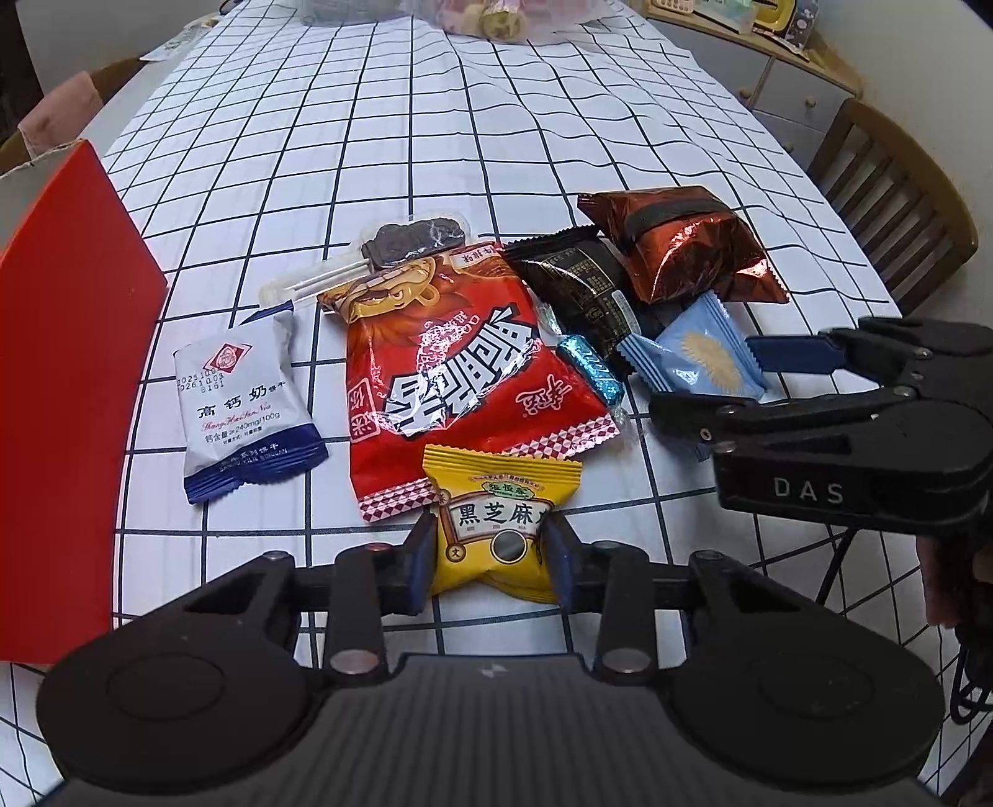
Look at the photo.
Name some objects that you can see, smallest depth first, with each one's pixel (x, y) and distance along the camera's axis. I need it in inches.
white blue snack packet: [245, 419]; 6.6 in
red snack bag: [447, 349]; 6.9 in
blue wrapped candy: [575, 349]; 7.2 in
white blue snack packet: [702, 351]; 7.4 in
shiny brown snack packet: [674, 243]; 7.4 in
black snack packet: [589, 293]; 7.5 in
black snack packet: [394, 245]; 8.7 in
white drawer cabinet: [797, 101]; 24.9 in

